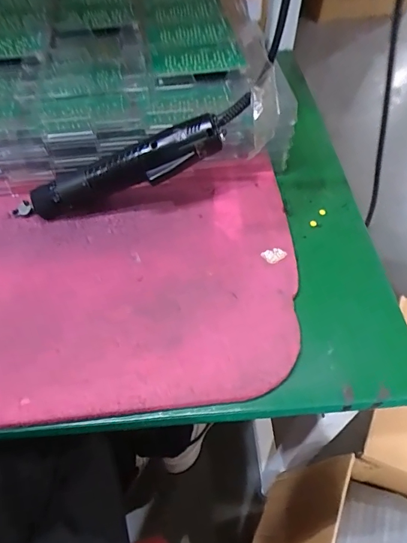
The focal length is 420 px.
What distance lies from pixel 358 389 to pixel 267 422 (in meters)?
0.668

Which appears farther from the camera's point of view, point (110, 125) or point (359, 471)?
point (359, 471)

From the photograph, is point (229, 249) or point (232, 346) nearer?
point (232, 346)

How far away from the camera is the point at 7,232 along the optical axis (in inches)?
17.01

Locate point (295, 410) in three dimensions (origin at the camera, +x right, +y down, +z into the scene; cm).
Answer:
(7.3, 11.1, 33.5)

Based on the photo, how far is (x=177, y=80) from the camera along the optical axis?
482 mm

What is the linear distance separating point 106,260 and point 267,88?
216 millimetres

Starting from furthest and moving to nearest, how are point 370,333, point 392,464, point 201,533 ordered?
point 201,533, point 392,464, point 370,333

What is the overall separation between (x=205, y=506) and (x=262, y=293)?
2.574ft

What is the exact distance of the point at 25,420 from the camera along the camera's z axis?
32.0 cm

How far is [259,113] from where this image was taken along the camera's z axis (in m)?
0.388

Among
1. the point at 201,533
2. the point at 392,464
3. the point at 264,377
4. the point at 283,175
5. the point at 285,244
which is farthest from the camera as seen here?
the point at 201,533

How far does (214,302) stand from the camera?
0.381 metres

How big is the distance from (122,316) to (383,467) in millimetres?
419

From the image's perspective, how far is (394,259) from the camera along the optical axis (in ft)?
4.880

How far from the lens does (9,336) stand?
1.161 ft

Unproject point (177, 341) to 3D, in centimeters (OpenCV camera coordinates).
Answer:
(-2.2, 6.0, 35.9)

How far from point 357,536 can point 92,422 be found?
0.413m

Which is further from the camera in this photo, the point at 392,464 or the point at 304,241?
the point at 392,464

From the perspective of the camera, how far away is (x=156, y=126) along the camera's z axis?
428mm

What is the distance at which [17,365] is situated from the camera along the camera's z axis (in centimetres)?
33.9

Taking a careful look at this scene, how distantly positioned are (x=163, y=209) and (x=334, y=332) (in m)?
0.212

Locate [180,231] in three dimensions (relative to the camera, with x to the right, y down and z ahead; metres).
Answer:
(-0.023, -0.041, 0.428)
